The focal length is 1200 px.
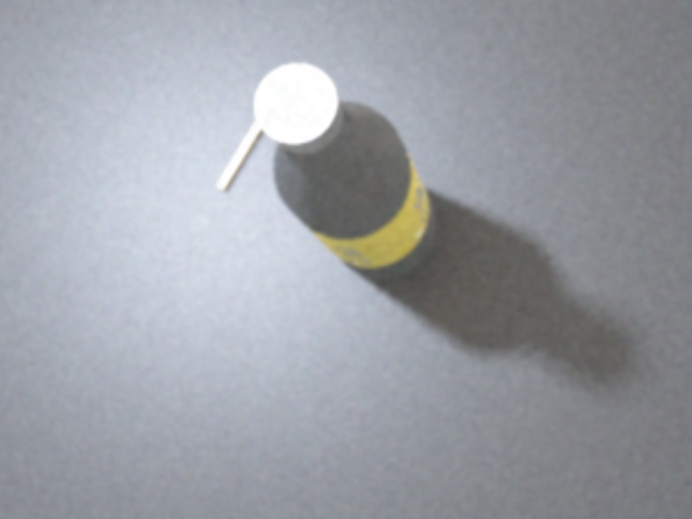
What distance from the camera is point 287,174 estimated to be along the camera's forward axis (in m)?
0.519

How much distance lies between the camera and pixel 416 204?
0.587 metres

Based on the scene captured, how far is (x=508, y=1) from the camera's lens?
689mm

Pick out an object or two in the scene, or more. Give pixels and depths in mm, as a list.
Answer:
- bottle [344,174]: 504 mm

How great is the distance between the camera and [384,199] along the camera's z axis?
20.94 inches

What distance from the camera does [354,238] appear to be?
0.560 m

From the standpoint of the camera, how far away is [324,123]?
0.451 m

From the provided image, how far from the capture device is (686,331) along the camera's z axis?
640 mm

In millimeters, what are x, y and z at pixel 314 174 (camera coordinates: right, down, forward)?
(-13, -35, 498)

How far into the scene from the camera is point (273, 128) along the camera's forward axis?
0.454 meters
